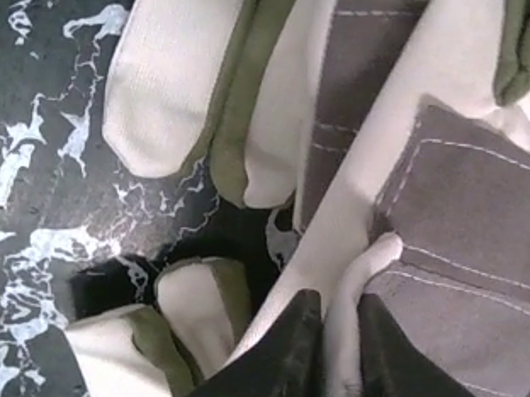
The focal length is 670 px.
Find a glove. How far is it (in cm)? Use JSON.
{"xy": [143, 358], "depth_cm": 23.8}
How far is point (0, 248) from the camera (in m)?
0.225
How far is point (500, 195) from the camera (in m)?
0.174
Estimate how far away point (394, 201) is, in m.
0.159
